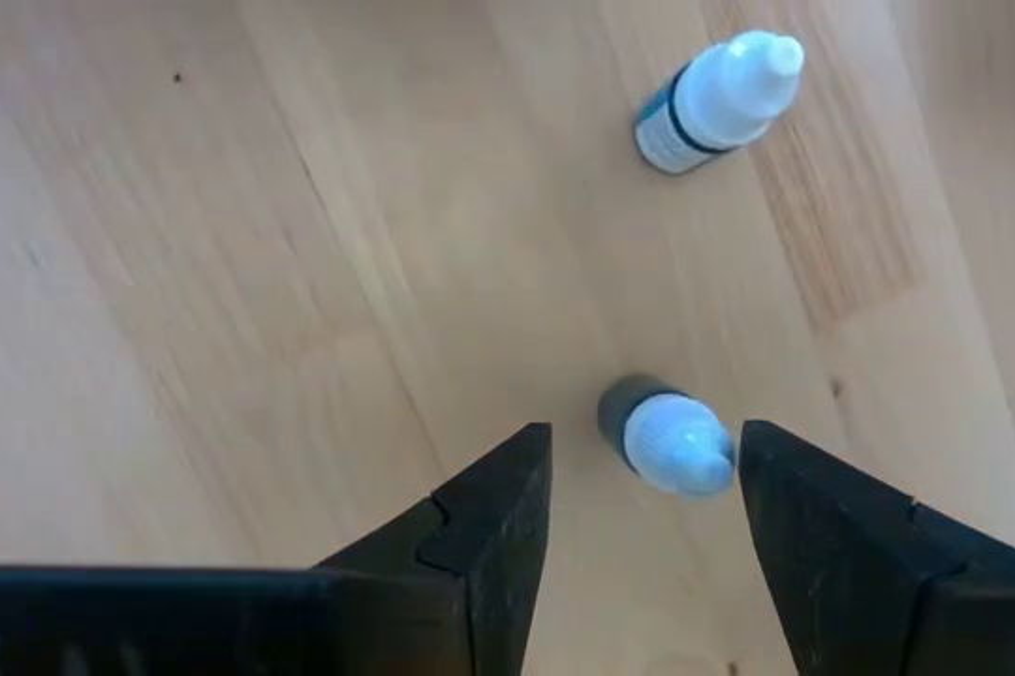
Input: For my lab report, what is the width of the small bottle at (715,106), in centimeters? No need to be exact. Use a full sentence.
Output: The breadth of the small bottle at (715,106) is about 2 centimeters.
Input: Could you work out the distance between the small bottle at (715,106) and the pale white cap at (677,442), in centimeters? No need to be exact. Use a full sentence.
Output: The segment joining the small bottle at (715,106) and the pale white cap at (677,442) has a length of 6 centimeters.
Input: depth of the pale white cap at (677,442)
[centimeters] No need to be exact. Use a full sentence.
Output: The distance from the camera to the pale white cap at (677,442) is 12 centimeters.
